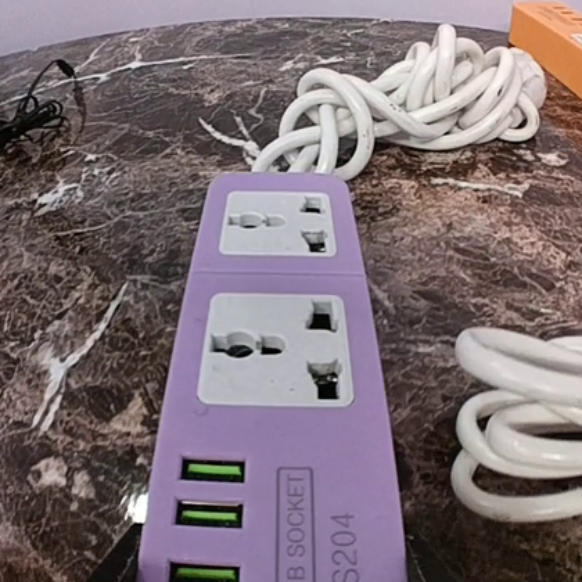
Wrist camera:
lateral gap from the fingertips to the purple power strip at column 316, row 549 - right: 7 mm
